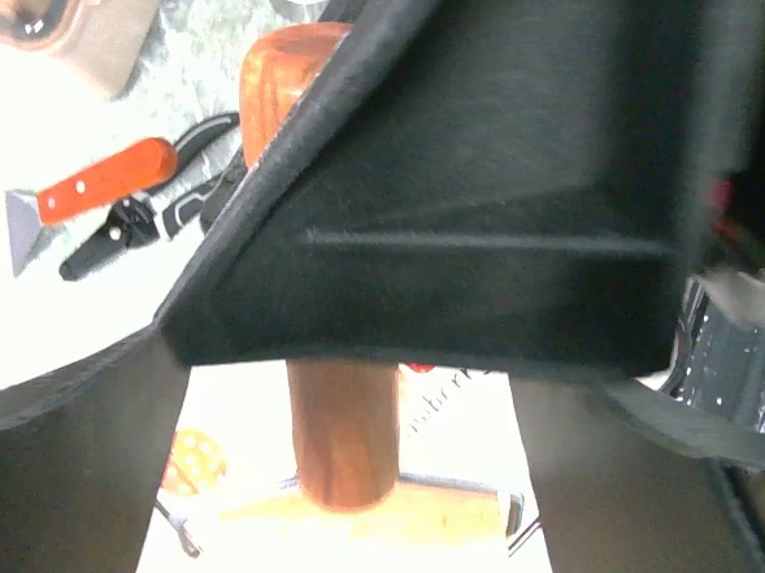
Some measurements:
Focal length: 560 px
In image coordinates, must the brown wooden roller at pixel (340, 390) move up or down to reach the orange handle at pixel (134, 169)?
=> Up
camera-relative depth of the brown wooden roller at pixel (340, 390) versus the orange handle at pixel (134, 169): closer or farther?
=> Closer
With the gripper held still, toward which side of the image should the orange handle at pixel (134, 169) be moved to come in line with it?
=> Right
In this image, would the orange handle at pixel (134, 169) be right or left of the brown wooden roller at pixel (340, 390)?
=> Left
